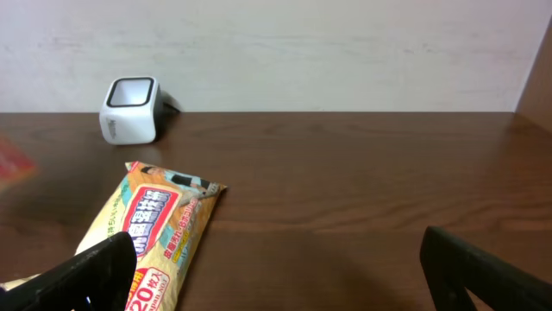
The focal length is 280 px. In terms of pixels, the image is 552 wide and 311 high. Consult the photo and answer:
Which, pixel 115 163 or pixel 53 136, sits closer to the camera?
pixel 115 163

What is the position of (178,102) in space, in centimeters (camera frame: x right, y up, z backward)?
(-20.4, 11.1, -59.9)

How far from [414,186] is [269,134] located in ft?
0.828

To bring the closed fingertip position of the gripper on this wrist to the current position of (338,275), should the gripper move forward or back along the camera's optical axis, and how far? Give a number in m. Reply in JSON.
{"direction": "forward", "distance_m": 0.171}

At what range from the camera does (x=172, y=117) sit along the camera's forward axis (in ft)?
1.903

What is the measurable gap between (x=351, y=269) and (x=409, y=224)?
9.9 cm

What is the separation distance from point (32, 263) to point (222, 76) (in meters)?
0.421

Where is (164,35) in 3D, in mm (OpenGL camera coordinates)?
(-208, 226, -531)

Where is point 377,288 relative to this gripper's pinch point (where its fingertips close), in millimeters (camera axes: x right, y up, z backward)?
(94, -87, -157)

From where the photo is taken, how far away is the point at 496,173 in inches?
15.93

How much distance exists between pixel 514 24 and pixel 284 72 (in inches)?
17.56

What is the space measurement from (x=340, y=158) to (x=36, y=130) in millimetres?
571

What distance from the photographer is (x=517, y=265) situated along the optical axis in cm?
27.2

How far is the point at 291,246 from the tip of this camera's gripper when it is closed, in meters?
0.210

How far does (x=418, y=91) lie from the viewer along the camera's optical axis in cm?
59.0

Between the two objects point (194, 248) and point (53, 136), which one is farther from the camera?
point (53, 136)

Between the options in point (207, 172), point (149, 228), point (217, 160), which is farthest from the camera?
point (217, 160)

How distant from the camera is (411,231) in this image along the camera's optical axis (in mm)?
311

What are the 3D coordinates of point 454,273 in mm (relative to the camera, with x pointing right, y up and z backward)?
(51, -34, -78)

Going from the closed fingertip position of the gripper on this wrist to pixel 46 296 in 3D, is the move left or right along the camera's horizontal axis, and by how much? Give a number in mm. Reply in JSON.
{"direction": "left", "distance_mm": 49}

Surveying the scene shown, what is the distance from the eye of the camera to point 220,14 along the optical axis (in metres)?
0.513

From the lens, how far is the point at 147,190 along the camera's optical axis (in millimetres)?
291

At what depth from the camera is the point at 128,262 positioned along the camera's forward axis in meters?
0.087

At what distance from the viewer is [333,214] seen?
0.335 metres

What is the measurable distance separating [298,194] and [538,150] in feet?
1.380

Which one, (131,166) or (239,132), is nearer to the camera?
(131,166)

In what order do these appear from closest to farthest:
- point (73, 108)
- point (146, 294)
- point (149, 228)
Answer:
point (146, 294), point (149, 228), point (73, 108)
